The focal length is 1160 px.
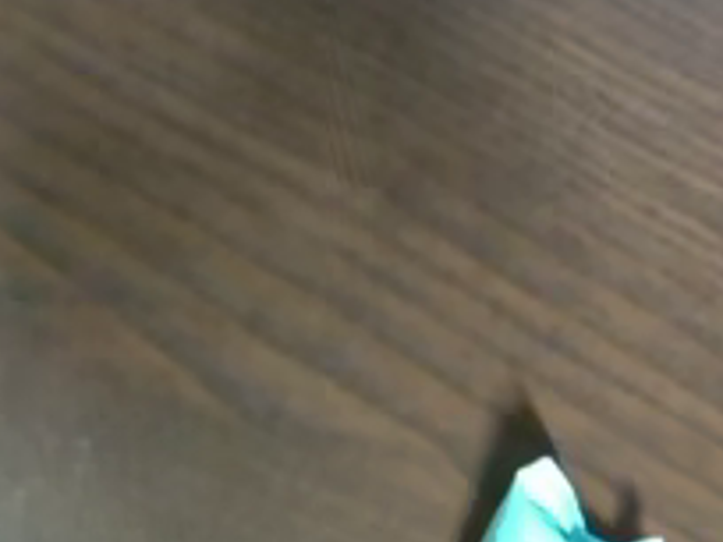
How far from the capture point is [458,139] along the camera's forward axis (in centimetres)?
32.4

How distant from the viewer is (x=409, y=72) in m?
0.32

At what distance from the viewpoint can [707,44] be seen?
353mm

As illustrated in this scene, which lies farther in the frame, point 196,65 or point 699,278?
point 699,278

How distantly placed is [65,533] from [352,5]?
6.23 inches

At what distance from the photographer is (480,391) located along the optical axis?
31.5cm

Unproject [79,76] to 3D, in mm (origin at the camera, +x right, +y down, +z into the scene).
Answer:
(-72, -50, 292)

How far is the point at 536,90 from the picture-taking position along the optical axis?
33.4 cm

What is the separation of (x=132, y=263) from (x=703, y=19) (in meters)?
0.18

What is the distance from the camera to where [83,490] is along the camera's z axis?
27.5 cm

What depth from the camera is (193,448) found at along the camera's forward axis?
286mm

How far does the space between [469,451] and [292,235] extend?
73 millimetres

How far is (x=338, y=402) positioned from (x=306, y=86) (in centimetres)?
8.3

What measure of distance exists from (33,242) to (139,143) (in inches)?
1.49

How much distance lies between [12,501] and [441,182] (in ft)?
0.46

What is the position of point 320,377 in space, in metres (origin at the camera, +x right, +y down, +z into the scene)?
(-0.011, 0.027, 0.300)

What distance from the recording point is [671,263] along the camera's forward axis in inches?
13.34

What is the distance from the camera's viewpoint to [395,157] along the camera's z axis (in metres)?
0.32

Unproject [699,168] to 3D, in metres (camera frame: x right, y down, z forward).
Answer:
(0.090, -0.027, 0.346)
